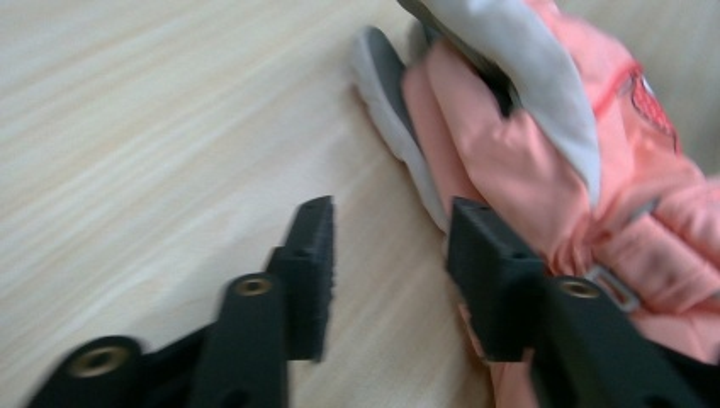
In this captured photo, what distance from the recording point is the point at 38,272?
0.460 feet

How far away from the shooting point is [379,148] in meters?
0.194

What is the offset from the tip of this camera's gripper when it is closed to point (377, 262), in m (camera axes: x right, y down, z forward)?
(-0.002, 0.019, 0.054)

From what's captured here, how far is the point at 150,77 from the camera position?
18.5 cm

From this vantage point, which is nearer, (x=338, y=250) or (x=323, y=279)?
(x=323, y=279)

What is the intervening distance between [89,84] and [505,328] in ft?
0.684

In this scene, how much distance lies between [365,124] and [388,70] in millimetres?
30

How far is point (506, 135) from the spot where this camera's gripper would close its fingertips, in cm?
6.1

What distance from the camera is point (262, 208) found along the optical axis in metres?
0.168

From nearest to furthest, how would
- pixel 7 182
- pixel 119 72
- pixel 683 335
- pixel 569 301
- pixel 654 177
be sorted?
pixel 569 301 → pixel 683 335 → pixel 654 177 → pixel 7 182 → pixel 119 72

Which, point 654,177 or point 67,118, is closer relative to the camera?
point 654,177

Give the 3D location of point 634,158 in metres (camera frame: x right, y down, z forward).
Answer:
(0.104, -0.017, 0.139)

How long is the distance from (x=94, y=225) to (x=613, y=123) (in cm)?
21.1

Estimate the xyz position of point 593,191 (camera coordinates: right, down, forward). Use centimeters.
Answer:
(7.6, -0.4, 11.9)

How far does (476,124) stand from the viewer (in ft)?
0.492

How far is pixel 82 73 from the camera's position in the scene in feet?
0.587

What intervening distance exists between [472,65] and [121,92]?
6.62 inches

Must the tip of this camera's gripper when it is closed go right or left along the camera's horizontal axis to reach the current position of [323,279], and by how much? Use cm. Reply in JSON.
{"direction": "left", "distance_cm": 1.8}

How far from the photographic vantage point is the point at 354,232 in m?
0.172

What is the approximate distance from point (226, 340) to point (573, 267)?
0.118m

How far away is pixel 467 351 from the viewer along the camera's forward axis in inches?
6.25

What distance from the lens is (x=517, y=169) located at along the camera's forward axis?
0.136 m

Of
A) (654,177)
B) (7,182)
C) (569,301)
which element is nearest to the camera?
(569,301)

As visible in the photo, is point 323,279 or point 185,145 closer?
point 323,279

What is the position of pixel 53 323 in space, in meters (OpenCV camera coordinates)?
(-0.113, 0.044, 0.134)

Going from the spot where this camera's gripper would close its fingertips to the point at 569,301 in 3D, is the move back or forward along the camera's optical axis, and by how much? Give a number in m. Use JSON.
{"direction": "back", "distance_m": 0.049}

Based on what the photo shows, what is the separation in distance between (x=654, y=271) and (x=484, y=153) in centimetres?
6.6
